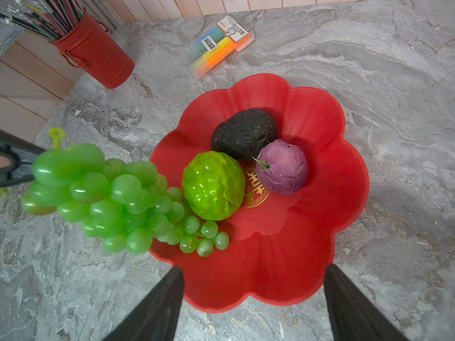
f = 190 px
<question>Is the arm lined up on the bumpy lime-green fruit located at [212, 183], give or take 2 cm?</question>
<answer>no</answer>
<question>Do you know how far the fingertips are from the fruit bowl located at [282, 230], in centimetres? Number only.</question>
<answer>13.2</answer>
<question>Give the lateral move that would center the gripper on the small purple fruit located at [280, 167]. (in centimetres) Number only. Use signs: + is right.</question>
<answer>2.6</answer>
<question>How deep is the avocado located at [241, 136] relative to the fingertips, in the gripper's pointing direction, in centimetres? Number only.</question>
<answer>15.9</answer>
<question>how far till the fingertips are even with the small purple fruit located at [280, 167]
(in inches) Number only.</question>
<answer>4.5</answer>
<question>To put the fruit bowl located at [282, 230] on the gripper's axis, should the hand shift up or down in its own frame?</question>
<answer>down</answer>
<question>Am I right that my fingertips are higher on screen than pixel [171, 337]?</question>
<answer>yes</answer>
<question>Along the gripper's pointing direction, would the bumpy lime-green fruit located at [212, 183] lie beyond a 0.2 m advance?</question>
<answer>no</answer>
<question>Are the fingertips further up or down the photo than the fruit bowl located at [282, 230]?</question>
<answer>down</answer>
